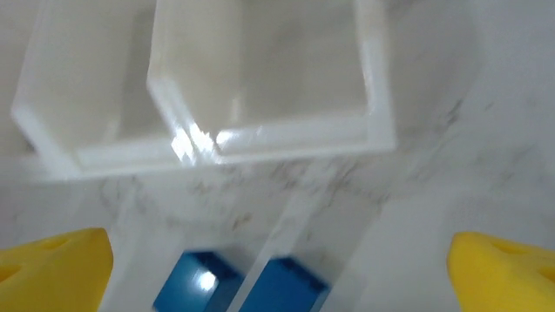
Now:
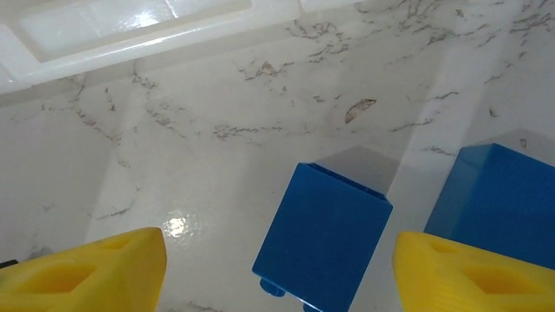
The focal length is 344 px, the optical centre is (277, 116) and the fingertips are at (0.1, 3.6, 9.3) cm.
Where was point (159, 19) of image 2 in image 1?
[143, 158]
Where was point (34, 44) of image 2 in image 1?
[80, 163]
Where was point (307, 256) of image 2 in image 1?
[178, 303]
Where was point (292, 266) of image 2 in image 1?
[170, 307]
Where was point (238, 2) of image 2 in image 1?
[174, 158]
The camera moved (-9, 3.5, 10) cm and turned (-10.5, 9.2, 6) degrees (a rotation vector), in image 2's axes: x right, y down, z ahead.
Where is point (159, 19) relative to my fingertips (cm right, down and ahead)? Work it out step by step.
Same point in image 1: (143, 158)
Lens distortion: small
Without the rotation = (143, 158) rotated by (10.5, -9.2, -6) degrees = (79, 113)
Disparity in y = 113 - 19 = 94 px
Pixels from centre = 113 - 116 = -3 px
Depth = (focal length * move down - pixels from centre * move ahead) / disparity = (344 * 3.5 - (-3) * 10) / 94 = (1204 - (-30)) / 94 = 1234 / 94 = 13.1 cm
Right of the camera = (x - centre x) * depth / focal length = (159 - 277) * 13.1 / 344 = -4.5 cm
Down from the camera = (y - centre y) * depth / focal length = (19 - 116) * 13.1 / 344 = -3.7 cm
From the fingertips = (right, down, depth) - fingertips = (-4.5, -3.7, 13.1) - (0.1, 3.6, 9.3) = (-4.6, -7.3, 3.8) cm
Is that point where the fingertips would close? no
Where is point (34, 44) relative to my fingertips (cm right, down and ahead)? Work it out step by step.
Same point in image 1: (80, 163)
Lens distortion: small
Without the rotation = (80, 163) rotated by (10.5, -9.2, -6) degrees = (6, 127)
Disparity in y = 127 - 44 = 83 px
Pixels from centre = 127 - 116 = 11 px
Depth = (focal length * move down - pixels from centre * move ahead) / disparity = (344 * 3.5 - 11 * 10) / 83 = (1204 - 110) / 83 = 1094 / 83 = 13.2 cm
Right of the camera ~ -9.5 cm
Down from the camera ~ -2.8 cm
From the fingertips = (right, down, depth) - fingertips = (-9.5, -2.8, 13.2) - (0.1, 3.6, 9.3) = (-9.6, -6.4, 3.9) cm
Is that point where the fingertips would close? no
